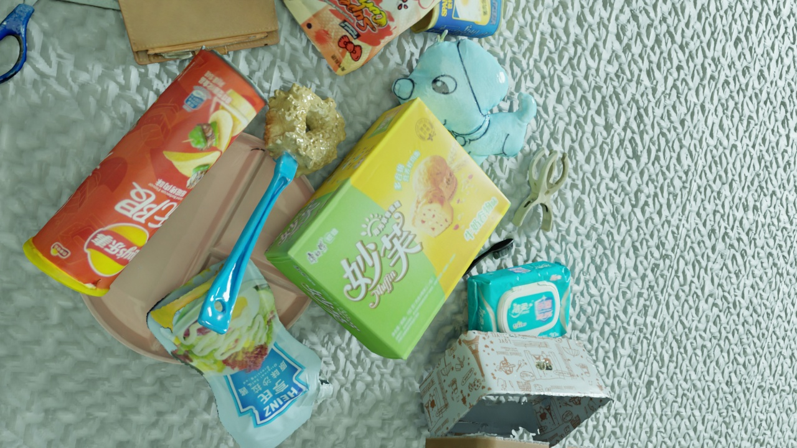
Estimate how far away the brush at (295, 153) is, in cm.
50.4
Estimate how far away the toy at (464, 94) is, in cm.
61.3
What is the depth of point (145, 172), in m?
0.435
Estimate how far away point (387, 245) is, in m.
0.534
